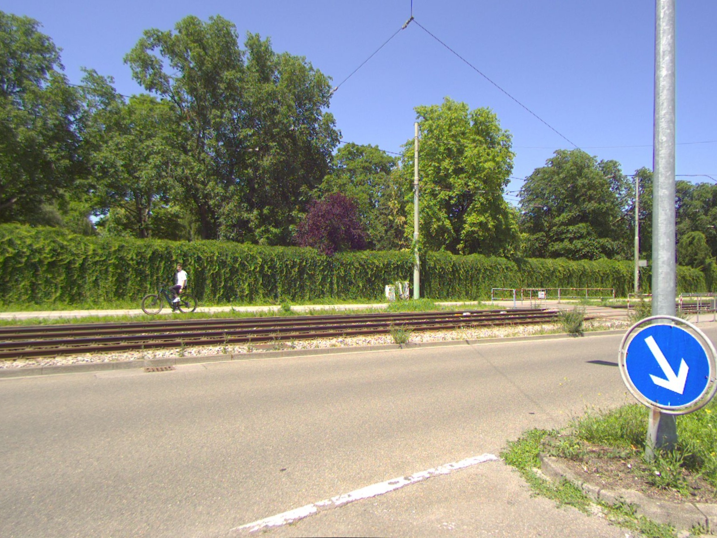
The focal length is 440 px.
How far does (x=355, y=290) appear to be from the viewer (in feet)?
81.4

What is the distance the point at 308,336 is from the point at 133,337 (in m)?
4.24

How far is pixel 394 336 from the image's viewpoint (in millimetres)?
9997

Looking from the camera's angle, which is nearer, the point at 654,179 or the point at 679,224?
the point at 654,179

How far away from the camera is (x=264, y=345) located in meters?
9.16

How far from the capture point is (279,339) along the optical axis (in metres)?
10.0

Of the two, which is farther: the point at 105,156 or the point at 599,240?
the point at 599,240

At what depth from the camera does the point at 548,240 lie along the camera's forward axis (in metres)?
46.0

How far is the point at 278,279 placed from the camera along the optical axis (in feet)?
73.1

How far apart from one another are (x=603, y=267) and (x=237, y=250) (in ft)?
106

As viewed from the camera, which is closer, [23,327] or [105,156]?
[23,327]

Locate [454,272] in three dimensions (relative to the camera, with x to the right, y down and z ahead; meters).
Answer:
(6.28, 0.23, 29.17)

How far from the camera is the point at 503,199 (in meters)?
35.0

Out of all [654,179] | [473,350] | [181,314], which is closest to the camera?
[473,350]

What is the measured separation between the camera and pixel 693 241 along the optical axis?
4933cm

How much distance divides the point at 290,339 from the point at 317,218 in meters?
16.5

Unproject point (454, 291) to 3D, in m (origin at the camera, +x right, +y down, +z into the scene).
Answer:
(6.25, 1.40, 29.15)

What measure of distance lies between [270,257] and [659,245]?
1846 inches

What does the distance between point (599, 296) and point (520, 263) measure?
223 inches

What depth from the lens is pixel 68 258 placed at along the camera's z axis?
56.6 feet

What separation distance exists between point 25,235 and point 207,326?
9.57m

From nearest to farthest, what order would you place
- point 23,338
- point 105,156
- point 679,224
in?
point 23,338, point 105,156, point 679,224

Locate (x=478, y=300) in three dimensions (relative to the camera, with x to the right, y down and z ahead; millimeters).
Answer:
(6651, 1682, 24763)
